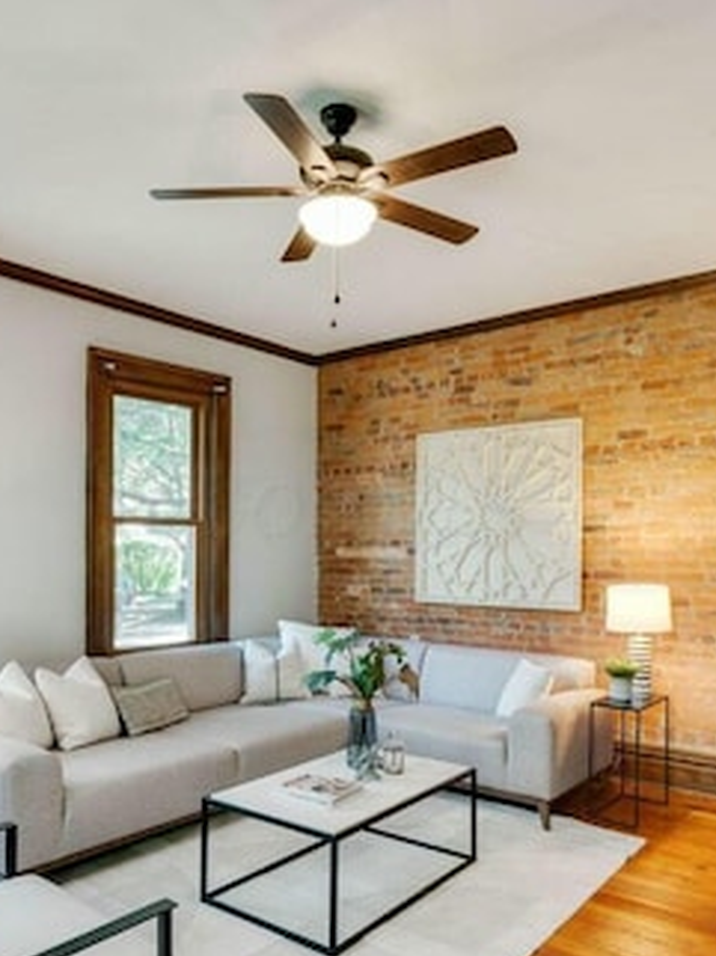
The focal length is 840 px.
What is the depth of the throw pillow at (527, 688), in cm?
443.4
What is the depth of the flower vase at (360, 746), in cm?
355.1
